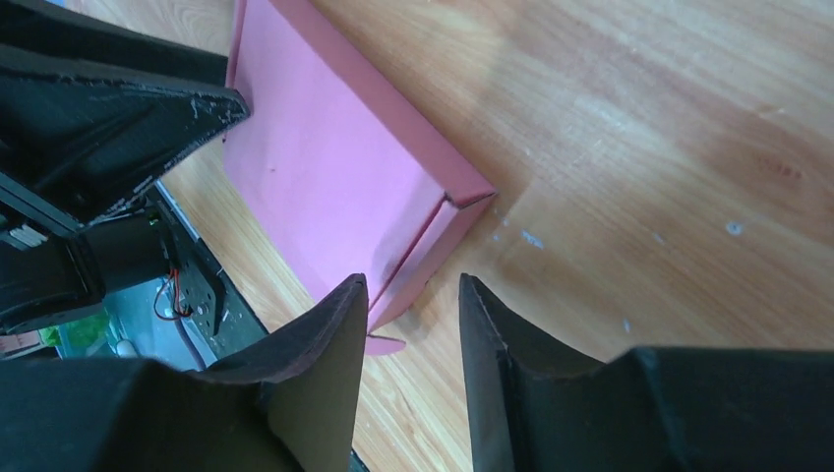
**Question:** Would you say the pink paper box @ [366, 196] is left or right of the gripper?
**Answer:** left

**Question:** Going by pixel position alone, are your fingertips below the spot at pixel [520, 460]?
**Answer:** no

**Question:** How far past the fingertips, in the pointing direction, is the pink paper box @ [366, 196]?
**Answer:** roughly 0.9 inches

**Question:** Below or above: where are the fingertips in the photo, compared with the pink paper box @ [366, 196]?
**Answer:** below

